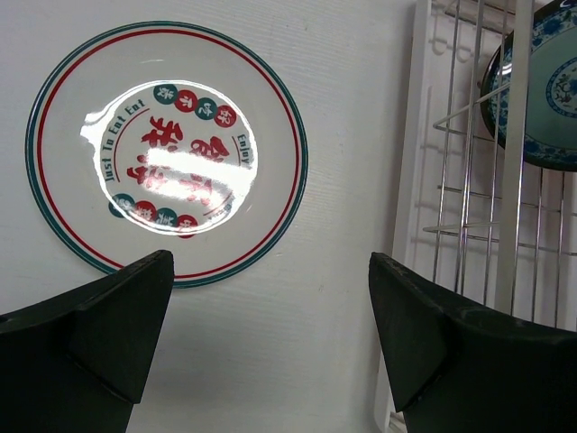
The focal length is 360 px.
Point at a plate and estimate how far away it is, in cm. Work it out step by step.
Location: (167, 140)
Opposite edges: (28, 123), (304, 180)
Size in pixels = sqrt((304 - 28)^2 + (180 - 123)^2) = 282 px
Real size: about 20.0 cm
Distance = focal length * real size / size in pixels = 360 * 20.0 / 282 = 25.5 cm
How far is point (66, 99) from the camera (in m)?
0.250
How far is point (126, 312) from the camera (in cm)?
10.7
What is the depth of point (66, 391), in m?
0.078
